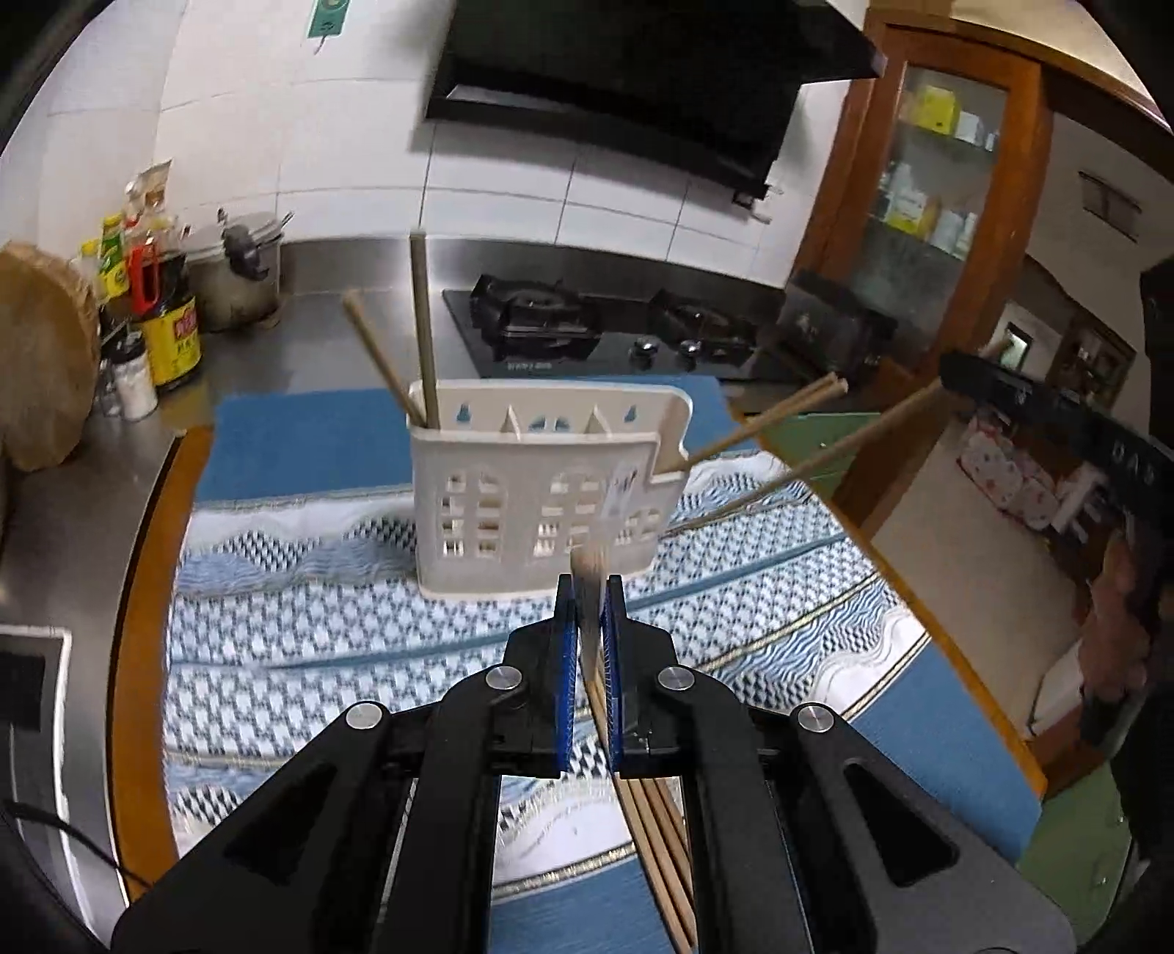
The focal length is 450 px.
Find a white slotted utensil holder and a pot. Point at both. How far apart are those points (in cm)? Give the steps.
White slotted utensil holder: pixel (527, 472), depth ~ 25.6 cm
Pot: pixel (234, 256), depth ~ 46.5 cm
Difference across the image ~ 60.5 cm
Depth difference = 46.5 - 25.6 = 20.9 cm
Straight-line distance = sqrt(difference across the image**2 + depth difference**2) = sqrt(60.5**2 + 20.9**2) = 64.0 cm
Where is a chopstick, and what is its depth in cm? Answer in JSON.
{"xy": [389, 376], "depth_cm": 19.5}
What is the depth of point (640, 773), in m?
0.067
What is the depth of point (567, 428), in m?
0.322
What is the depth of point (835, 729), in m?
0.061
